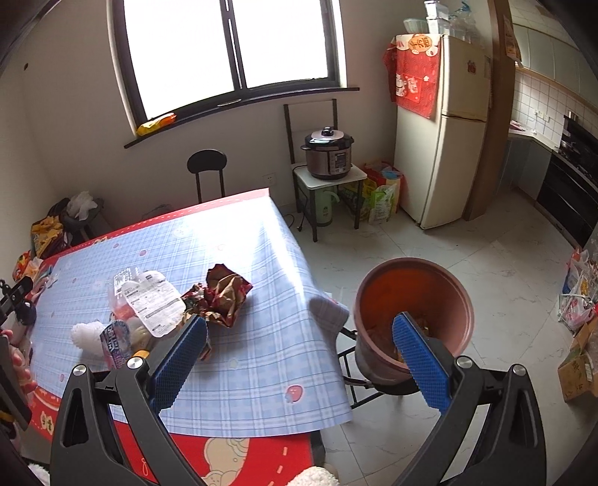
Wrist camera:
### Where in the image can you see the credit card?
I can't answer that: there isn't a credit card in the photo.

